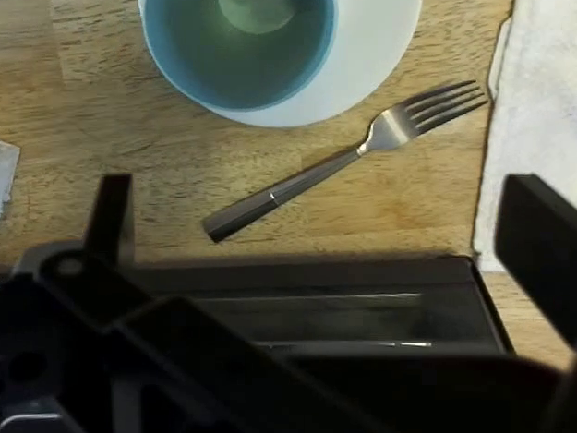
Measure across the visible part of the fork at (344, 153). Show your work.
Real span ≈ 20.6 cm
Opposite edges: (203, 227), (478, 84)
Span in pixels = √((478 − 203)² + (227 − 84)²) = 310 px
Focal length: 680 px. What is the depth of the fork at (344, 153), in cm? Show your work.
Depth = focal length × real span / span in pixels = 680 × 20.6 / 310 = 45.2 cm
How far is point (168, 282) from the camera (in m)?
0.47
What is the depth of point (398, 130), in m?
0.44
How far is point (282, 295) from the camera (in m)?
0.43
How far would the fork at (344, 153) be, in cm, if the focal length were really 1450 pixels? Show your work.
Depth = focal length × real span / span in pixels = 1450 × 20.6 / 310 = 96.4 cm
